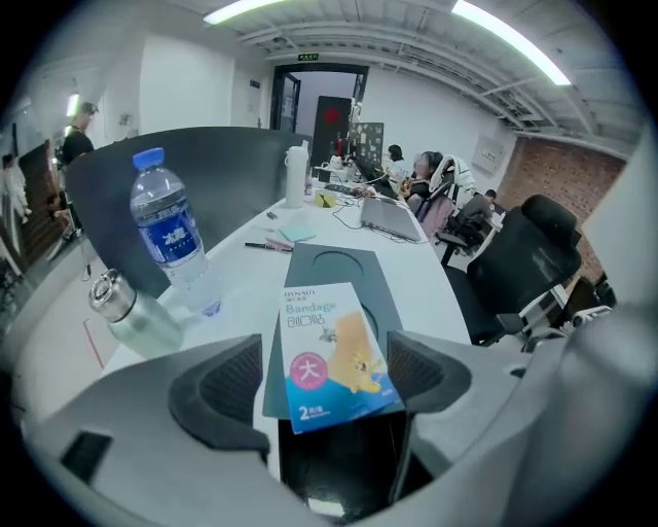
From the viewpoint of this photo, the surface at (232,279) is 10.4 in away.
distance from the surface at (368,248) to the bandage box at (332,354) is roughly 12.9 in
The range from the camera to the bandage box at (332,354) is 4.8 in.
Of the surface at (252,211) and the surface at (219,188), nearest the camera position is the surface at (219,188).
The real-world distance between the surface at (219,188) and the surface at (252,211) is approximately 5.7 in.
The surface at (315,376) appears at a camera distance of 4.2 in.
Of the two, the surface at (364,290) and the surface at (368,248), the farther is the surface at (368,248).
